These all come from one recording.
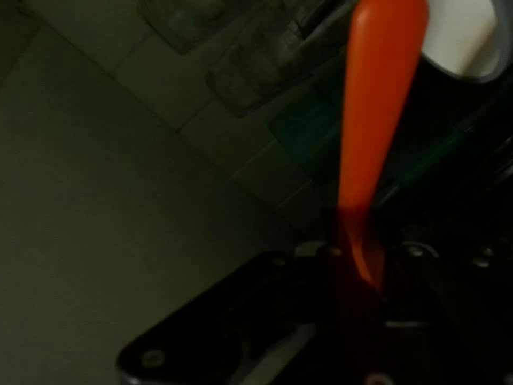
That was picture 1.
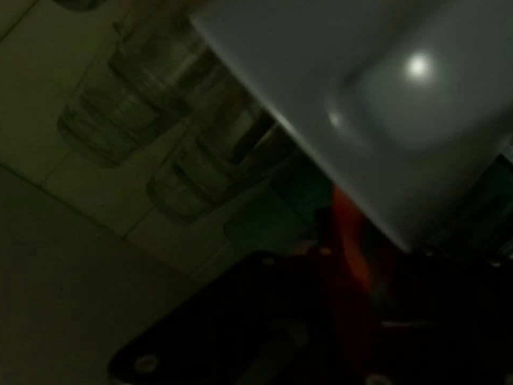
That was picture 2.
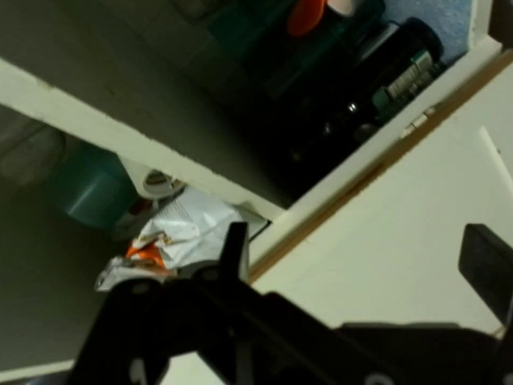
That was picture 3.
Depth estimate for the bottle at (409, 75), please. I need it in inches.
About 19.2 inches
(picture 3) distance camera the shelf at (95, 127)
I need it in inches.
About 9.0 inches
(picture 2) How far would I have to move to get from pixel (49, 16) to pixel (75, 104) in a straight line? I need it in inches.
About 2.7 inches
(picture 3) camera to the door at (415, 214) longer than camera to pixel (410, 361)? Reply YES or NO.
YES
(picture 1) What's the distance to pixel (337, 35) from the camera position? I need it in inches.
About 12.8 inches
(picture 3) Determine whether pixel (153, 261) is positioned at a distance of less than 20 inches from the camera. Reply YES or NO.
YES
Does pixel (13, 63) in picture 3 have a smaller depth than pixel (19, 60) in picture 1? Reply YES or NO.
YES
